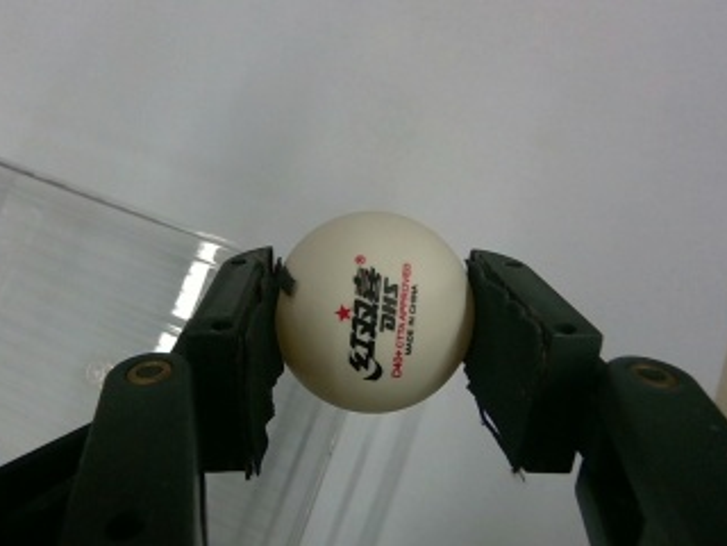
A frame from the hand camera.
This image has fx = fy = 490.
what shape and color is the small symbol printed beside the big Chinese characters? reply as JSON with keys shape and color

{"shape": "star", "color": "red"}

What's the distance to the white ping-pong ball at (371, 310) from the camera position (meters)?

The white ping-pong ball at (371, 310) has a depth from the camera of 0.081 m.

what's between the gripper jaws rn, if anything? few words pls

a white ping-pong ball

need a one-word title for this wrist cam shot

Grasp

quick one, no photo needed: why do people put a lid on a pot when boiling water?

The lid traps heat and steam, so the water boils faster.

